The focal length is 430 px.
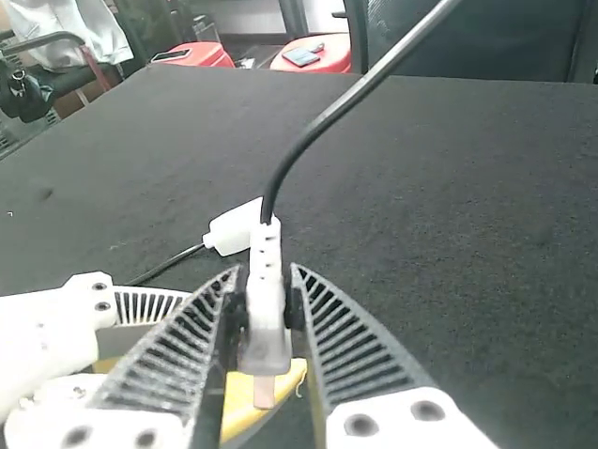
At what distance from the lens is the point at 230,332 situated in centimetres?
11.3

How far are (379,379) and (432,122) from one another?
13.62 inches

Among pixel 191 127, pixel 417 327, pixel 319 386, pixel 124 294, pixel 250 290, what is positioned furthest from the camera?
pixel 191 127

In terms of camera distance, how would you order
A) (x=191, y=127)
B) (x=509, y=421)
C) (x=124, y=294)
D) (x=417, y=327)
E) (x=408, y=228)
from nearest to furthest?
(x=124, y=294), (x=509, y=421), (x=417, y=327), (x=408, y=228), (x=191, y=127)

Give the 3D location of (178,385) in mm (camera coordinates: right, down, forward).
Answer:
(-24, 32, 84)

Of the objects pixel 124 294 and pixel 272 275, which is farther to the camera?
pixel 124 294

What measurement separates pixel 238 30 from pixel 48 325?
7.650 feet

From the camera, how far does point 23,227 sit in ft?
1.519

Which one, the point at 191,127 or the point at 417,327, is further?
the point at 191,127

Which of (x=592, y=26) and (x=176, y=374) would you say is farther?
(x=592, y=26)

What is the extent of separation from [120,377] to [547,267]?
24.6 centimetres

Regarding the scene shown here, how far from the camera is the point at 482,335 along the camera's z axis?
232 millimetres

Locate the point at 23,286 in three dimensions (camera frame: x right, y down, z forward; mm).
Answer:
(-248, 55, 383)

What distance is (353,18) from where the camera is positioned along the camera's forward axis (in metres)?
0.764

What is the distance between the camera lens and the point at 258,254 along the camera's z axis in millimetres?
129

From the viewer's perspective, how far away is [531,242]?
267 millimetres

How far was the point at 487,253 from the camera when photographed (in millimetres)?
271

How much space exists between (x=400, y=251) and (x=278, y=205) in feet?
0.391

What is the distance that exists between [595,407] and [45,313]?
0.231 metres

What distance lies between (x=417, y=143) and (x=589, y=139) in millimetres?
125

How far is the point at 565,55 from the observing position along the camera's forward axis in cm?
61.9

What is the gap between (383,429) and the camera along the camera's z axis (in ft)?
0.244

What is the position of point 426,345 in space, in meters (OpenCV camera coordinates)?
(0.070, 0.066, 0.237)
